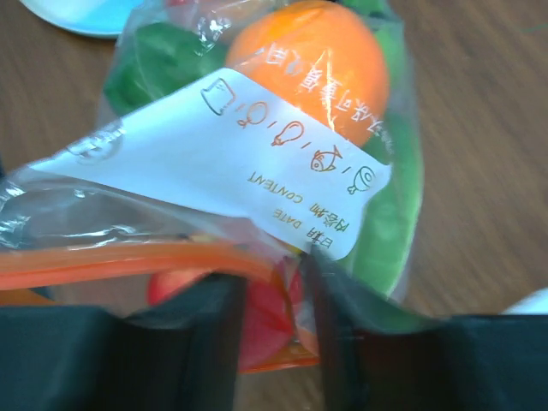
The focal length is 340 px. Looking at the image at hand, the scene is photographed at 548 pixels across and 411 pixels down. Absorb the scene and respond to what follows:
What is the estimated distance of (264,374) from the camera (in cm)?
23.1

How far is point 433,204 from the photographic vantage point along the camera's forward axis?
25.0 cm

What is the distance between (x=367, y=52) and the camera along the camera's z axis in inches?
5.59

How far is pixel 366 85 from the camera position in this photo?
0.14 m

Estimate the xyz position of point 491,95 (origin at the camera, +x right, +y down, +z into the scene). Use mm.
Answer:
(167, -92, 265)

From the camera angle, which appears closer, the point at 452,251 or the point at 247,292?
the point at 247,292

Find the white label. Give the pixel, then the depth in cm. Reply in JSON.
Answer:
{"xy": [231, 162], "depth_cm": 12.0}

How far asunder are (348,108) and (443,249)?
0.16 meters

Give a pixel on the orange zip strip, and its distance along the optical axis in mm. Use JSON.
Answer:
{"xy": [128, 260], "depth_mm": 98}

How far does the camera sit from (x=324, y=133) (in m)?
0.13

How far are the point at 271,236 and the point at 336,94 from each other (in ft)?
0.20

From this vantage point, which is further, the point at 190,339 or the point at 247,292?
the point at 247,292

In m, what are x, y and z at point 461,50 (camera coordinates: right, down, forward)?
(0.148, -0.131, 0.272)

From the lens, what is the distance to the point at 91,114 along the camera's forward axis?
26.8 cm

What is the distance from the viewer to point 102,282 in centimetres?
24.5

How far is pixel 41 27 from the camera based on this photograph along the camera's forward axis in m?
0.28

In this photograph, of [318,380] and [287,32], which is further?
[318,380]

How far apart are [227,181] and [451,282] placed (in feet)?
0.64

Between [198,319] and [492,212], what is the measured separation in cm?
25.0
